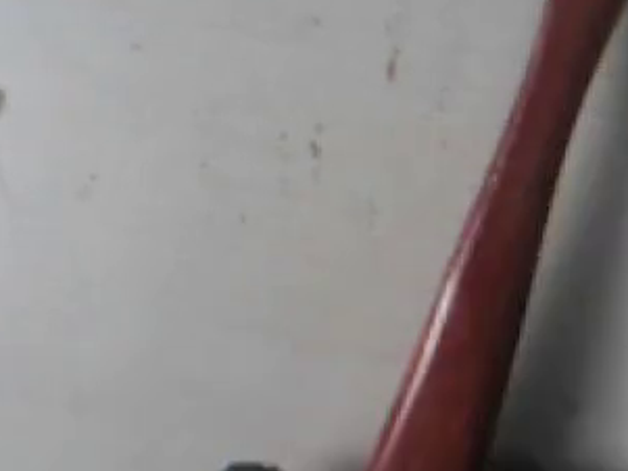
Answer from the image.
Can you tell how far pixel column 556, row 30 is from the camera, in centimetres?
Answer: 11.6 centimetres.
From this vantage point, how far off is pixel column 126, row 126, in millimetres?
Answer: 136 millimetres.
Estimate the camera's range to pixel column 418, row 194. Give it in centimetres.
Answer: 12.8 centimetres.
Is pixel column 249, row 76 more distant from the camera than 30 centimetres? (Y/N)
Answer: N.
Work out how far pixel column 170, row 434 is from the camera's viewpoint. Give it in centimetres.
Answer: 13.4 centimetres.
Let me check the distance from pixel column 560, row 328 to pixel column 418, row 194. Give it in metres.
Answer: 0.024 metres.
